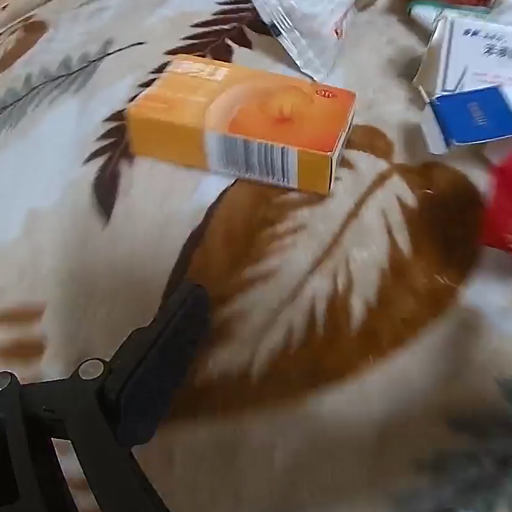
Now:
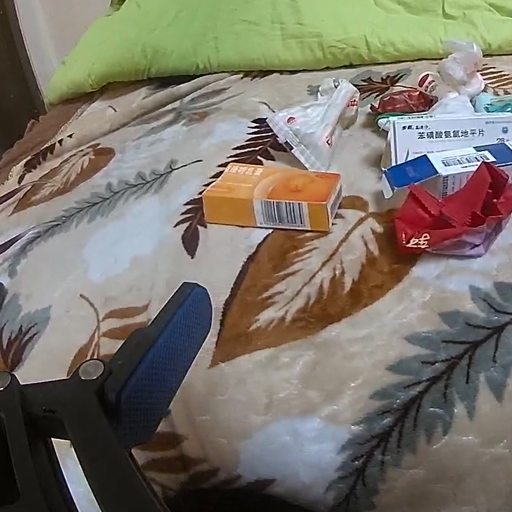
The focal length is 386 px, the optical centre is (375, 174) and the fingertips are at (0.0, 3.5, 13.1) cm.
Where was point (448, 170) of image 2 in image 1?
out of view
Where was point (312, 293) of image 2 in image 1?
[297, 323]
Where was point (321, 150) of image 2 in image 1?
[326, 43]
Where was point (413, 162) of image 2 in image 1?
[478, 94]
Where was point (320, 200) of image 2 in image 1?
[321, 147]
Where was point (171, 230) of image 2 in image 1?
[81, 167]
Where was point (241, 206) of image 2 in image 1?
[185, 138]
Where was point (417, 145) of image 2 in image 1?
[480, 64]
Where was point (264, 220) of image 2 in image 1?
[221, 164]
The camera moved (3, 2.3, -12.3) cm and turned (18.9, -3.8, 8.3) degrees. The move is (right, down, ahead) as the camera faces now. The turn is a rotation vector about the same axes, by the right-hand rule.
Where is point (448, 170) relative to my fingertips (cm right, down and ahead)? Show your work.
Same point in image 1: out of view, so can't triangulate
Depth by eye ~ 27.6 cm
Right of the camera = (x - centre x) * depth / focal length = (448 - 375) * 27.6 / 386 = 5.2 cm
Down from the camera = (y - centre y) * depth / focal length = (170 - 174) * 27.6 / 386 = -0.3 cm
Offset = (right, down, depth) - fingertips = (5.2, -0.3, 27.6) - (0.0, 3.5, 13.1) = (5.2, -3.8, 14.5) cm
Is that point where the fingertips would close? no
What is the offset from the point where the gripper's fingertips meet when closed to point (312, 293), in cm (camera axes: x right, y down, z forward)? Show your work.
Same point in image 1: (297, 323)
Lens distortion: large, but it mostly cancels out here
Without the rotation = (297, 323) rotated by (-18.9, 3.8, -8.3) degrees = (347, 506)
Shift in y = 506 - 293 = 213 px
Pixels from centre = 506 - 174 = 332 px
Depth = (focal length * move down - pixels from centre * move ahead) / shift = (386 * 2.3 - 332 * (-12.3)) / 213 = (887.8 - (-4083.6)) / 213 = 4971.4 / 213 = 23.3 cm
Right of the camera ~ -4.0 cm
Down from the camera ~ 7.5 cm
Offset = (right, down, depth) - fingertips = (-4.0, 7.5, 23.3) - (0.0, 3.5, 13.1) = (-4.0, 4.0, 10.2) cm
Is that point where the fingertips would close? no
